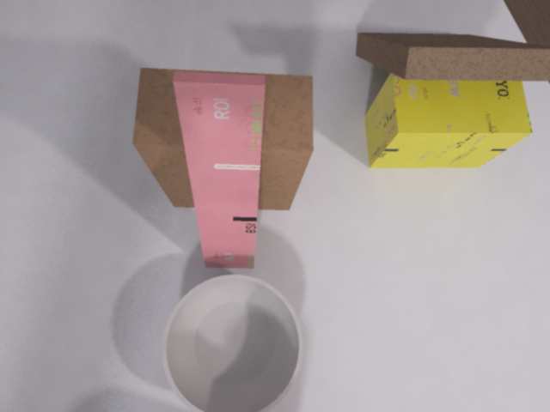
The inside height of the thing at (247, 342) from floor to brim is 1.6 in.
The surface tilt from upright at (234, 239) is 18°.
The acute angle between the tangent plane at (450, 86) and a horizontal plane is 0°.
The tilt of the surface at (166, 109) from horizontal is 0°.
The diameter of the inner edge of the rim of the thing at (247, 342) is 4.3 in.
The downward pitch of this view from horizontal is 75°.
